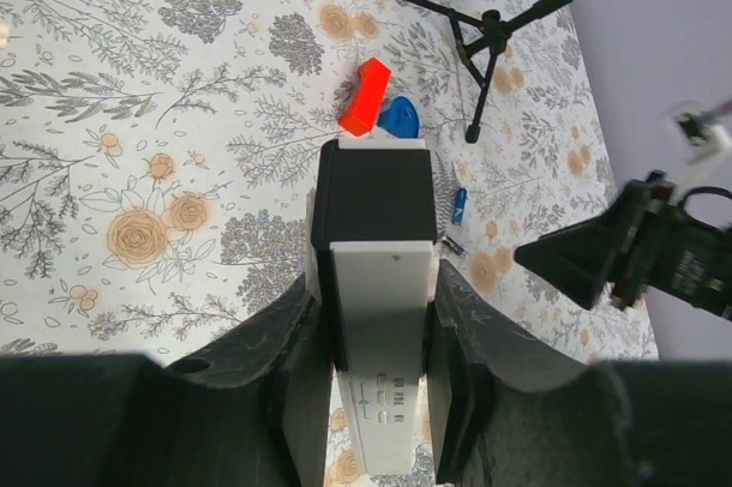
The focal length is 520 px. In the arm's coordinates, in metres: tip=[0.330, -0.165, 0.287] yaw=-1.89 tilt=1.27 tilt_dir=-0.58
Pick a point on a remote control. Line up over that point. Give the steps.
Remote control: pixel (382, 319)
Spot straight below the gripper: (136, 323)
Error right in the picture ≈ -0.022 m, ignoring height (the point only appears right of the landing spot because of the viewpoint)
Error up in the picture ≈ -0.018 m
Picture right, in the arm's axes = (cos(yaw), sin(yaw)) = (cos(-1.89), sin(-1.89)) = (-0.314, -0.949)
Picture up, in the arm's axes = (-sin(yaw), cos(yaw)) = (0.949, -0.314)
Move = error right · picture right + error up · picture up = -0.022 · (-0.314, -0.949) + (-0.018) · (0.949, -0.314) = (-0.010, 0.027) m
New position = tip + move = (0.330, -0.165) + (-0.010, 0.027) = (0.320, -0.138) m
Distance to move = √((-0.010)² + 0.027²) = 0.029 m
Lined up before moving (within 0.02 m)? 0.029 ≥ 0.02, so no
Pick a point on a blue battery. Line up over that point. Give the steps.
Blue battery: pixel (460, 205)
Spot straight below the gripper: (136, 323)
Error right in the picture ≈ 0.315 m
Error up in the picture ≈ 0.145 m
Picture right, in the arm's axes = (cos(yaw), sin(yaw)) = (cos(-1.89), sin(-1.89)) = (-0.314, -0.949)
Picture up, in the arm's axes = (-sin(yaw), cos(yaw)) = (0.949, -0.314)
Move = error right · picture right + error up · picture up = 0.315 · (-0.314, -0.949) + 0.145 · (0.949, -0.314) = (0.039, -0.344) m
New position = tip + move = (0.330, -0.165) + (0.039, -0.344) = (0.369, -0.509) m
Distance to move = √(0.039² + (-0.344)²) = 0.346 m
Lined up before moving (within 0.02 m)? 0.346 ≥ 0.02, so no
